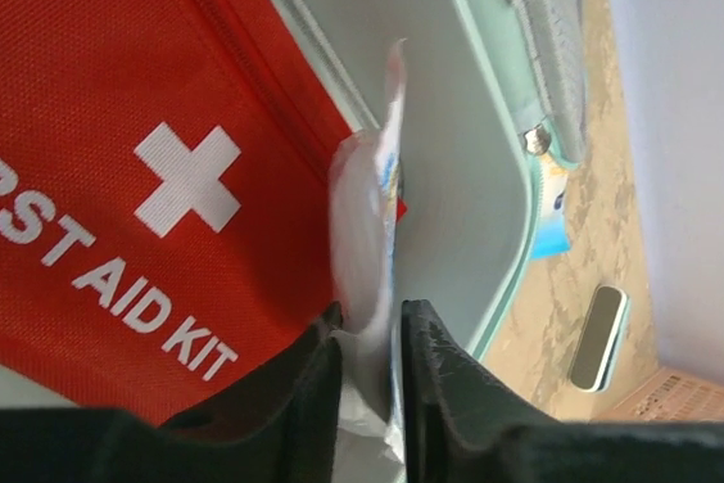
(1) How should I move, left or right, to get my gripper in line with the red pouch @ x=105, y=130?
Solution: Easy: left.
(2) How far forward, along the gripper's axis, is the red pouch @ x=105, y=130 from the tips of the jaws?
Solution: 3.3 cm or so.
